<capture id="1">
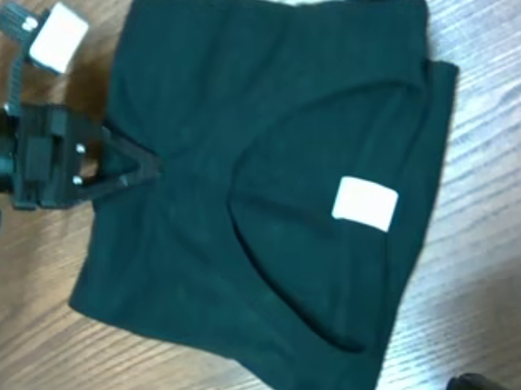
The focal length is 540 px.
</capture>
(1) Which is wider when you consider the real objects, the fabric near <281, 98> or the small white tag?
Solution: The fabric
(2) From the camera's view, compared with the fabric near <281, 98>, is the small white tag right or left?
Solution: Right
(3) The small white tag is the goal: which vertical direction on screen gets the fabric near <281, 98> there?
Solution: Down
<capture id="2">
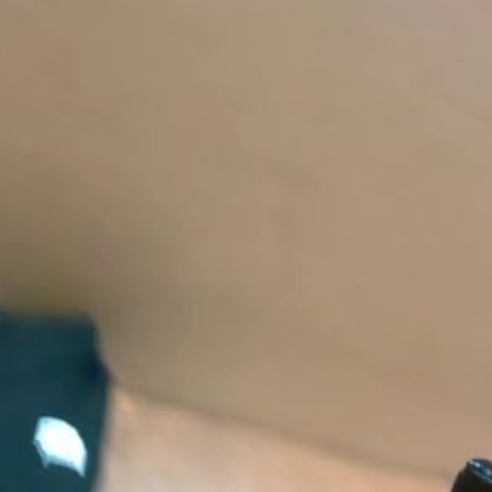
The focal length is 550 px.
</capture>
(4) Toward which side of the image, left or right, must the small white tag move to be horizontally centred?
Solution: Right
